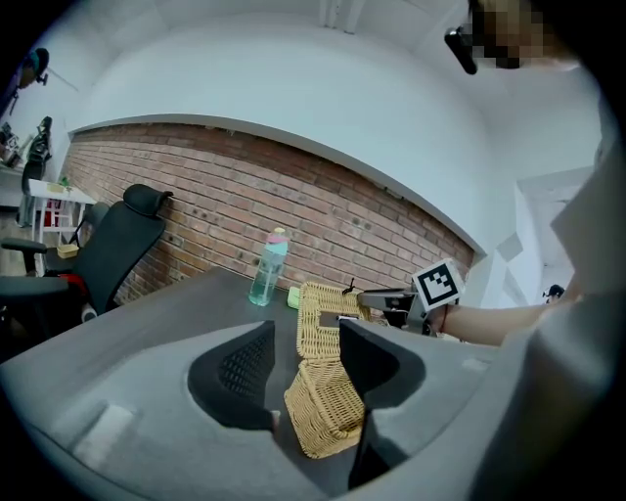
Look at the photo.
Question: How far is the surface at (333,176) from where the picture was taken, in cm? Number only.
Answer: 69.6

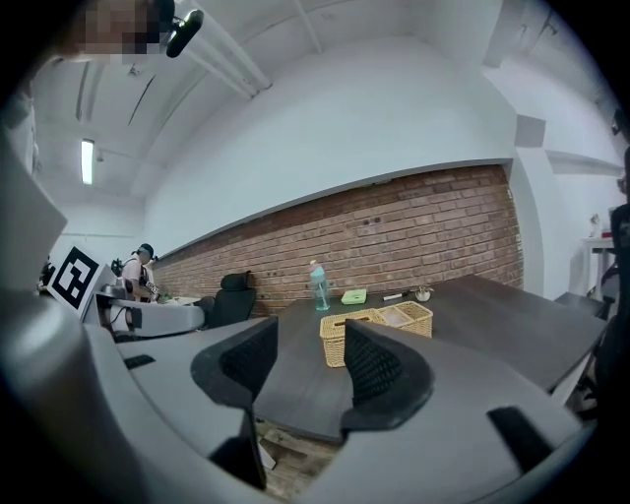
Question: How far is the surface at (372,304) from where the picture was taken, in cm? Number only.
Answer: 70.9

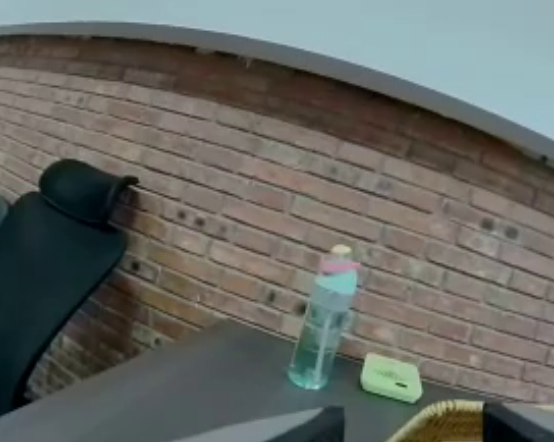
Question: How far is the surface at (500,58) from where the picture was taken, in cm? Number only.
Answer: 56.6

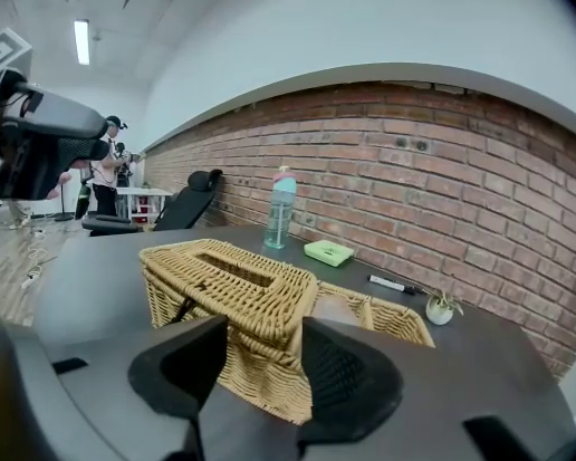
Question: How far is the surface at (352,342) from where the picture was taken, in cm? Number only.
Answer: 6.5

